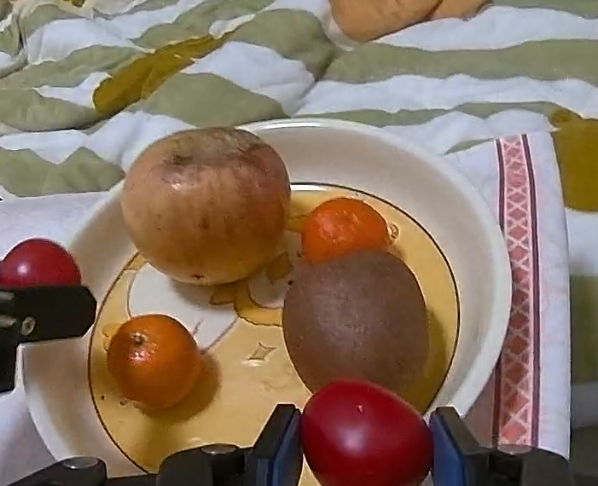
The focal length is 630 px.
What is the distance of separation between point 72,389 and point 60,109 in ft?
2.064

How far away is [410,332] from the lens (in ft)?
0.706

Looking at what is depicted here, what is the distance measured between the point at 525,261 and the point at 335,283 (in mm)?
94

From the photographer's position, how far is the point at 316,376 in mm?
223

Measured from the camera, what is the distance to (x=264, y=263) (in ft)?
0.966

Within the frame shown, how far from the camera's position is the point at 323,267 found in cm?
23.7

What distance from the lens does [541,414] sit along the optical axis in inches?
8.33

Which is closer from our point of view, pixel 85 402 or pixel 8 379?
pixel 8 379

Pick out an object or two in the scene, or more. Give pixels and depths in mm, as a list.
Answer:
- plate (481,250): 245 mm

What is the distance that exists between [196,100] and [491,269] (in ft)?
1.634

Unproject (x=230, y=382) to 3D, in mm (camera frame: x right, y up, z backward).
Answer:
(-28, -57, -256)

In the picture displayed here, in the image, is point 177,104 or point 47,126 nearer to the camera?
point 177,104

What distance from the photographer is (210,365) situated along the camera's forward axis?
0.264 metres

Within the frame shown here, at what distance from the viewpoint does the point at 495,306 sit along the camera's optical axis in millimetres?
218

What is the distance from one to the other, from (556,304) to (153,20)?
84.3cm

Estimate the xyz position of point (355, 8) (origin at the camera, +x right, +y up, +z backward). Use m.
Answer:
(0.068, 0.301, -0.776)

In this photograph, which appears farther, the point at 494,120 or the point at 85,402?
the point at 494,120

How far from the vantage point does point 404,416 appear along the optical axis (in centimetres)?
13.1
